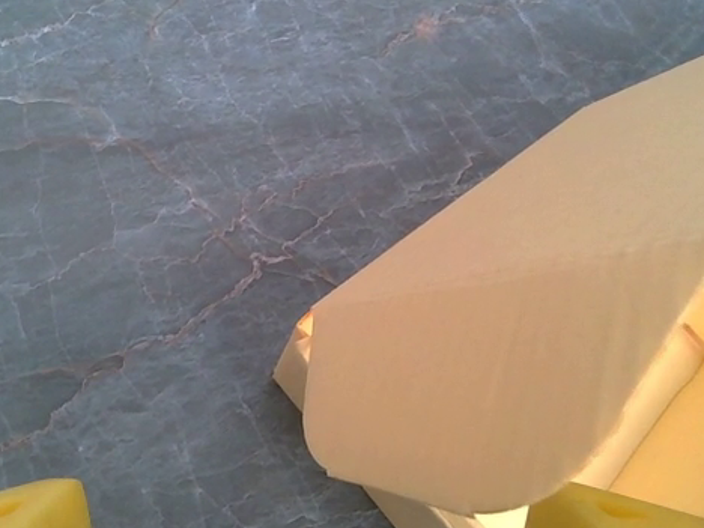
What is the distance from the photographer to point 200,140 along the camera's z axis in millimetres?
211

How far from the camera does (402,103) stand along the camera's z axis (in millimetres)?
254

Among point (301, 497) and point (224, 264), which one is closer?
point (301, 497)

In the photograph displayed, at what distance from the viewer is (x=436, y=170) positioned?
243 millimetres

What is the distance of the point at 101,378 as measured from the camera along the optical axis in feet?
0.53

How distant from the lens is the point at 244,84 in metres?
0.23

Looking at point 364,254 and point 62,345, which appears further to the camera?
point 364,254

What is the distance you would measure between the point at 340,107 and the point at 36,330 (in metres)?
0.14

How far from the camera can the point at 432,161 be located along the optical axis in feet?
0.80

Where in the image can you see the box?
(533, 351)

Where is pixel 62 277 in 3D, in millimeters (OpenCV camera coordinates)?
(-88, 4, 172)

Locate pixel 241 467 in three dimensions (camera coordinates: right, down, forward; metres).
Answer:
(-0.032, 0.058, 0.165)

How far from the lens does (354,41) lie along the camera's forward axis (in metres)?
0.26

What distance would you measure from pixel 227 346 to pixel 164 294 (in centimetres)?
2.6

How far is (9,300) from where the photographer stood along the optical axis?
0.537 feet

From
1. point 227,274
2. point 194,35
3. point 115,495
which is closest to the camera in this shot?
point 115,495

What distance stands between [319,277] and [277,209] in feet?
0.10

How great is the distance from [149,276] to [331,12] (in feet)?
0.50
